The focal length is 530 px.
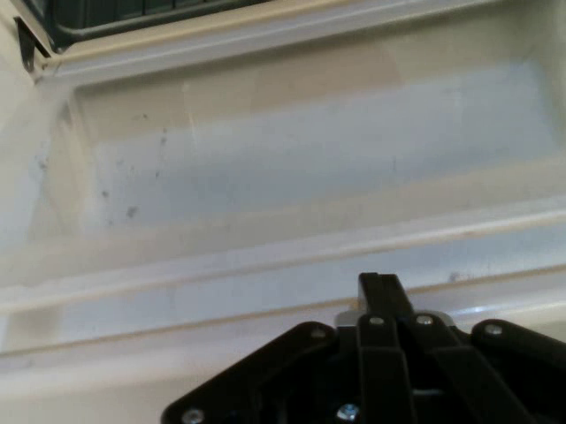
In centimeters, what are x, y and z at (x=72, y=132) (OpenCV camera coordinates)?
(-15.6, -5.9, 39.9)

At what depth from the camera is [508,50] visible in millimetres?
370

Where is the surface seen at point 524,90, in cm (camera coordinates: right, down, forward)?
(15.9, -8.0, 35.7)

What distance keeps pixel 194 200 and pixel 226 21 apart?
133 mm

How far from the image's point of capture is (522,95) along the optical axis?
35.5 cm

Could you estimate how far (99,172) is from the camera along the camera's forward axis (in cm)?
39.2

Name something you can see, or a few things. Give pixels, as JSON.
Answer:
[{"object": "door glass", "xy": [309, 150]}]

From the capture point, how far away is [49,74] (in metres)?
0.407

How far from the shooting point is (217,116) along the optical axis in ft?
1.284

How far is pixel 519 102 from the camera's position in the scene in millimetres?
354

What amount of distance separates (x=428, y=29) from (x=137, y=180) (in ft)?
0.774

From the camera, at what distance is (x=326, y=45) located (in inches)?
15.37

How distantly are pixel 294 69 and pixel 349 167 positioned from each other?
90 millimetres

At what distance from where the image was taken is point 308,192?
357 millimetres

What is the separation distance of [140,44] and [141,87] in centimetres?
3.1
